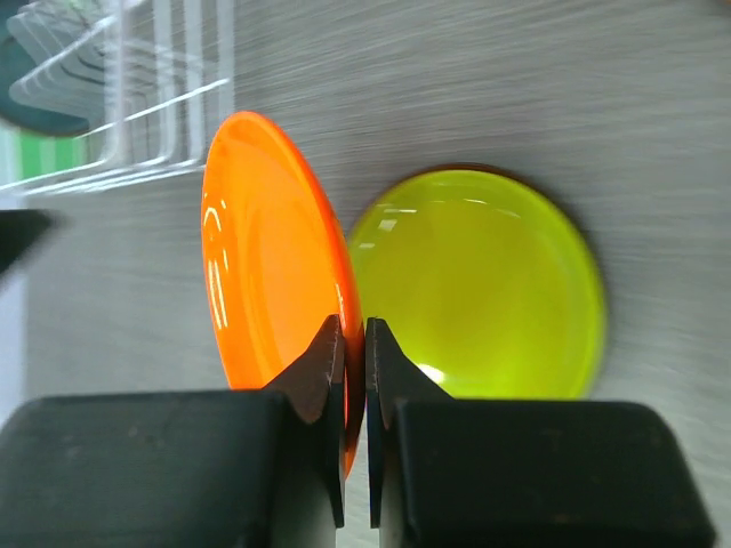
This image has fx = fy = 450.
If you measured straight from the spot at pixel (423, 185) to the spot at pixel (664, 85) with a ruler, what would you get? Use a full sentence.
The 3D distance between the spot at pixel (423, 185) and the spot at pixel (664, 85) comes to 11.9 centimeters.
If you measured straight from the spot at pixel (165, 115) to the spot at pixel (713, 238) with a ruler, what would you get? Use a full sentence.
The 3D distance between the spot at pixel (165, 115) and the spot at pixel (713, 238) comes to 44.5 centimeters.
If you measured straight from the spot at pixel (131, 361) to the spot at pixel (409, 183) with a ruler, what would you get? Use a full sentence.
The 3D distance between the spot at pixel (131, 361) and the spot at pixel (409, 183) comes to 39.4 centimeters.
